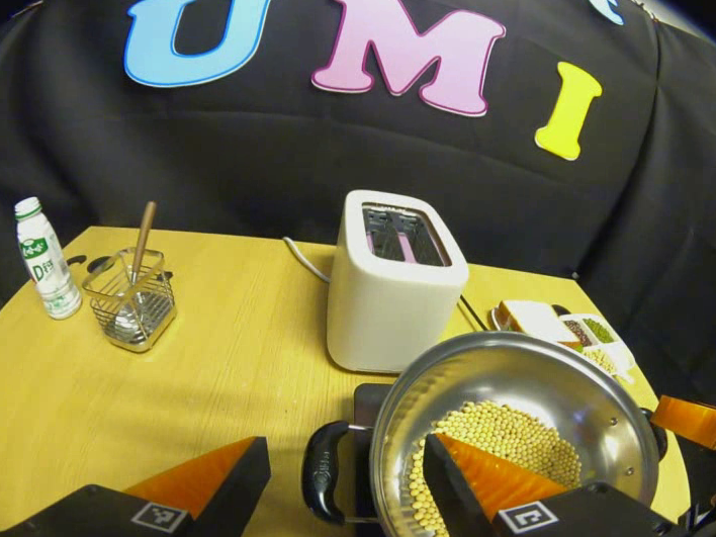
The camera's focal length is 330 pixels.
which nearer the table located at x=103, y=400 vs pixel x=482, y=246: The table located at x=103, y=400.
which nearer pixel x=482, y=351 vs pixel x=157, y=202: Pixel x=482, y=351.
which nearer the pot located at x=590, y=400 vs pixel x=523, y=286: The pot located at x=590, y=400.
which nearer pixel x=177, y=502 vs the white toaster located at x=391, y=294: Pixel x=177, y=502.
camera depth of pixel x=296, y=487: 22.7 cm.
sensor-to-pixel x=416, y=420 distance: 23.0 cm.
